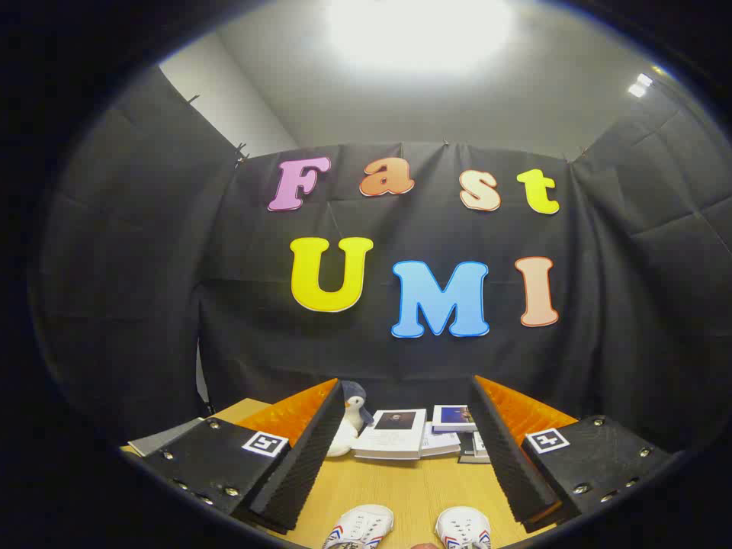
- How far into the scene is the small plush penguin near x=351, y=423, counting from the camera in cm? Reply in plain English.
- 56.3 cm.
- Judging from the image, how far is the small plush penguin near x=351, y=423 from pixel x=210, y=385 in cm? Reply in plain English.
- approx 80.3 cm
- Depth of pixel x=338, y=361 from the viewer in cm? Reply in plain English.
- Pixel x=338, y=361 sits about 86.0 cm away.
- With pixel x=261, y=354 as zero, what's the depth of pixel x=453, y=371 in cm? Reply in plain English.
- Looks like -13.5 cm.
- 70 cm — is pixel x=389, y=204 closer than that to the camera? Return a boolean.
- false
